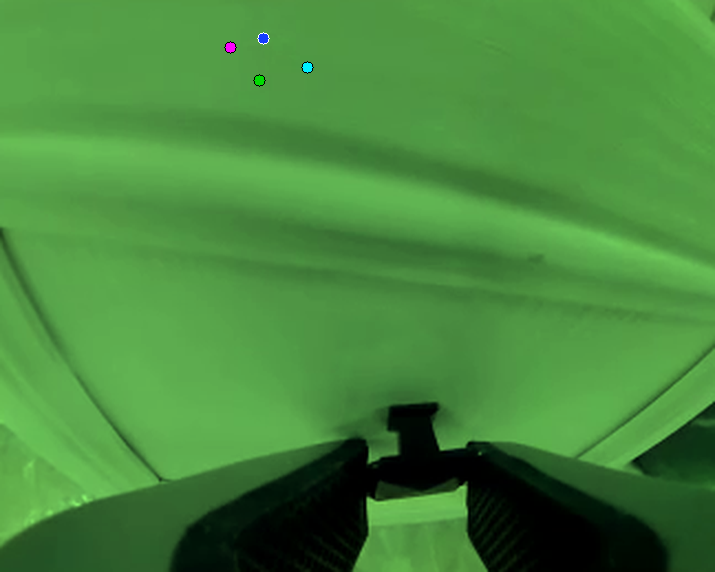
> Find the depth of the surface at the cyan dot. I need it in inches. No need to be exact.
Its depth is about 2 in.
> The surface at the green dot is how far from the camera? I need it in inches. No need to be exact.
It's about 2 in away.
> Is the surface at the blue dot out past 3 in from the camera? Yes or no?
no
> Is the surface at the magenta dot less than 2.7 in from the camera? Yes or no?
yes
